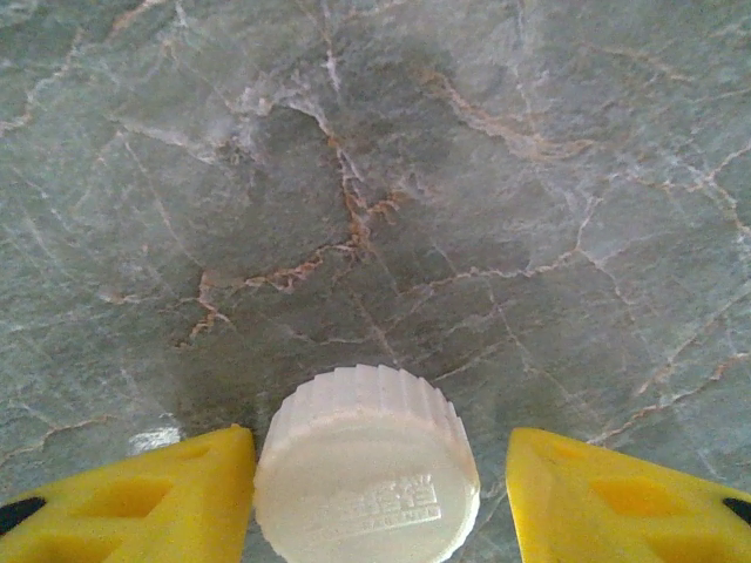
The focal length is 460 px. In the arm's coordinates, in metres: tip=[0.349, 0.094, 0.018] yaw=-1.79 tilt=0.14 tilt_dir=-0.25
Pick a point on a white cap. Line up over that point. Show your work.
White cap: at (366, 475)
Going straight down, the gripper lands at: (382, 450)
Error right in the picture: about -0.003 m
Error up in the picture: about 0.004 m
Picture right, in the arm's axes = (cos(yaw), sin(yaw)) = (cos(-1.79), sin(-1.79)) = (-0.217, -0.976)
Picture up, in the arm's axes = (-sin(yaw), cos(yaw)) = (0.976, -0.217)
Move = error right * picture right + error up * picture up = -0.003 * (-0.217, -0.976) + 0.004 * (0.976, -0.217) = (0.005, 0.002) m
New position = tip + move = (0.349, 0.094) + (0.005, 0.002) = (0.354, 0.096) m
Distance to move = sqrt(0.005^2 + 0.002^2) = 0.005 m
Already lined up (within 0.02 m)? 0.005 < 0.02, so yes
